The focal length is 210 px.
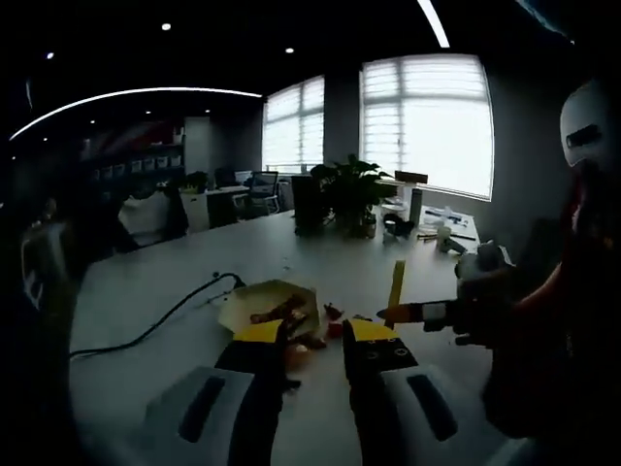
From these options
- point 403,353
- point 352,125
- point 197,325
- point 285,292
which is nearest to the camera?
point 403,353

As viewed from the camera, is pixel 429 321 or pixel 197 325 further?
pixel 197 325

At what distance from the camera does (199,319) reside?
359mm

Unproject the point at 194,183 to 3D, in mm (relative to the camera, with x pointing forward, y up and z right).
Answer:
(2632, 699, -1844)

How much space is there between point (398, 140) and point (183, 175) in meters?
4.335

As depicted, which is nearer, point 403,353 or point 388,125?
point 403,353

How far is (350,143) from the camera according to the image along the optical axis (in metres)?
2.592

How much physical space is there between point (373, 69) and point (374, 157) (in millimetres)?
1323

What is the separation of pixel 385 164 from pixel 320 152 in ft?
3.648

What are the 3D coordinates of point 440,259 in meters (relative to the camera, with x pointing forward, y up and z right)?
(0.669, -0.112, 0.469)

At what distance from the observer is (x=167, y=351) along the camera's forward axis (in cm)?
25.3

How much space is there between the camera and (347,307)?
17.42 inches

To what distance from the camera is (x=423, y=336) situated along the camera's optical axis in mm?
330

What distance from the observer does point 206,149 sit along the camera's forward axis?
4.110 m

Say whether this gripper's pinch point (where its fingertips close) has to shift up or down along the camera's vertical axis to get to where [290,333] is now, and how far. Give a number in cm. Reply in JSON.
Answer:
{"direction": "down", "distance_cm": 13.9}

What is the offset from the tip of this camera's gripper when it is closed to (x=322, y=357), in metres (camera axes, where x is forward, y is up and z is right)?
(0.177, -0.168, 0.013)

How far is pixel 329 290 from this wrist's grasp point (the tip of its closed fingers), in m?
0.399

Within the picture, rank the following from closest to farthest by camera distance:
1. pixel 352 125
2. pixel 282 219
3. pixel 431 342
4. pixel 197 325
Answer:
pixel 431 342 → pixel 197 325 → pixel 282 219 → pixel 352 125

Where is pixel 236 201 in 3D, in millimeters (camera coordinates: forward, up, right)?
(2699, 405, -1130)

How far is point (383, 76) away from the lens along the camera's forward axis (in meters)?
2.032

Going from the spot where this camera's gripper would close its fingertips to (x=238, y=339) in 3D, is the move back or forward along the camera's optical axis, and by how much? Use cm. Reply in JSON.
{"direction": "back", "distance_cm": 4.0}

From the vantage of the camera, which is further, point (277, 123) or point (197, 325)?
point (277, 123)

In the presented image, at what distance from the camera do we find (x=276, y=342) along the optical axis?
0.279 ft

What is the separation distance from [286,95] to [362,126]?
1.836 meters

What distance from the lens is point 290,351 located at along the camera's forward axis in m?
0.289

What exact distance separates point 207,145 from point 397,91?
4233mm

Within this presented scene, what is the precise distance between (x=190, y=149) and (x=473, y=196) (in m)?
5.296
